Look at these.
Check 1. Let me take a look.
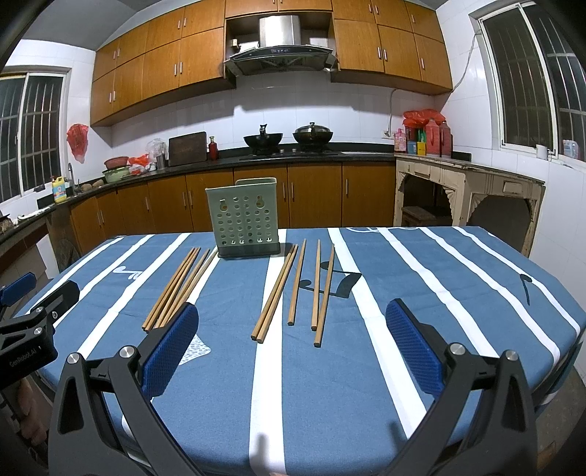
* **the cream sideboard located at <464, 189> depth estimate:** 2.4 feet
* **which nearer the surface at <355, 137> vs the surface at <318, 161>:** the surface at <318, 161>
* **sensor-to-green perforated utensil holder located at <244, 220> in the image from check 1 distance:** 1.4 feet
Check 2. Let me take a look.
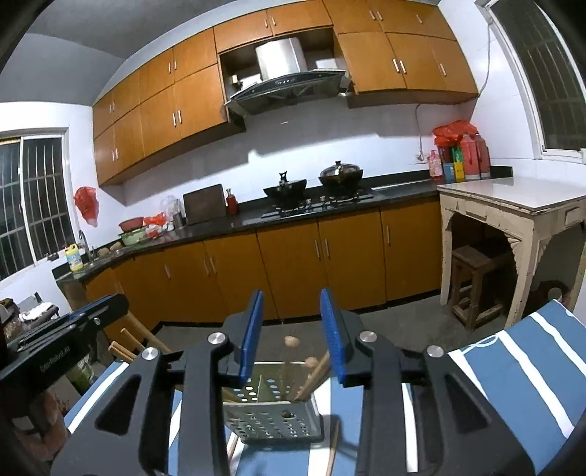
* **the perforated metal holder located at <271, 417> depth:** 0.7 feet
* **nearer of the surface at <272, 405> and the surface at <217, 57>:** the surface at <272, 405>
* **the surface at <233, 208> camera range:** 6.2 feet
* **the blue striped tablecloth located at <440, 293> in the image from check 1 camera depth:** 1.0 feet
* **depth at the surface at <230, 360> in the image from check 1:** 0.7 feet
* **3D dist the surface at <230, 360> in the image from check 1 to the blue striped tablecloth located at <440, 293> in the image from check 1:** 1.0 feet
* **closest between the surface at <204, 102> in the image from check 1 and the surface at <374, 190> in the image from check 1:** the surface at <374, 190> in the image from check 1
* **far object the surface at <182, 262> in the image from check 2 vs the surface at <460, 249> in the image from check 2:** the surface at <182, 262> in the image from check 2
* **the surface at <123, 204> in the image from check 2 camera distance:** 6.8 feet
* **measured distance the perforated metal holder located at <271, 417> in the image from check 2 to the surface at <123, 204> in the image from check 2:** 9.1 feet
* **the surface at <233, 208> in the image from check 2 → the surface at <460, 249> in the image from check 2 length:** 5.7 feet
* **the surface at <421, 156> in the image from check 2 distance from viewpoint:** 5.4 feet
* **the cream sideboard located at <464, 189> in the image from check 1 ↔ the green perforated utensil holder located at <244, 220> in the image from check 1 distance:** 2.9 feet
